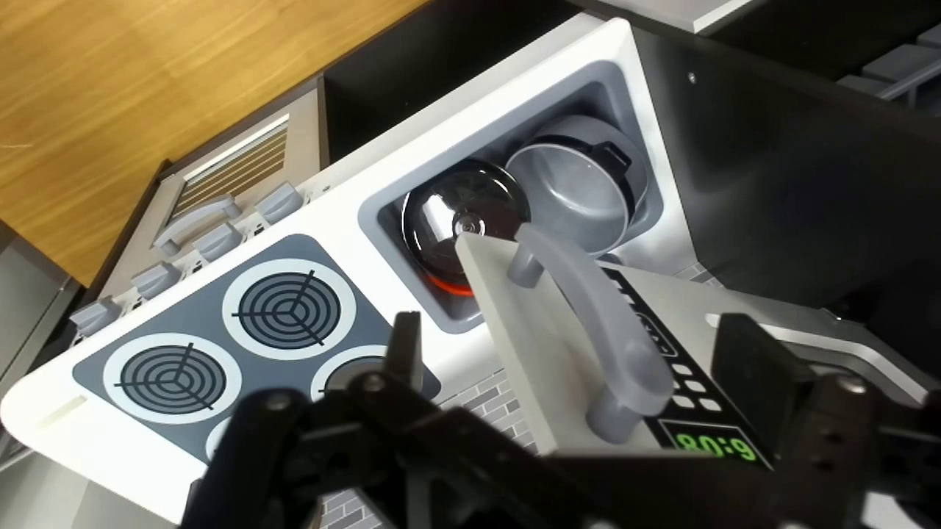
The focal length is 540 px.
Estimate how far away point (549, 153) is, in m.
0.546
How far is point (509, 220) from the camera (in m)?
0.527
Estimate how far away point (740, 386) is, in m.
0.146
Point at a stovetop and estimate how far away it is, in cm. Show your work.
Pixel: (279, 328)
Edge pixels: (136, 419), (355, 287)
Size in the image = √((355 - 136)² + (419 - 287)²) = 256 px
Physical size ≈ 25.4 cm
Distance from the camera = focal length × physical size / size in the image = 540 × 25.4 / 256 = 53.6 cm
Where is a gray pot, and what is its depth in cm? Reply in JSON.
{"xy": [579, 199], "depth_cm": 57.9}
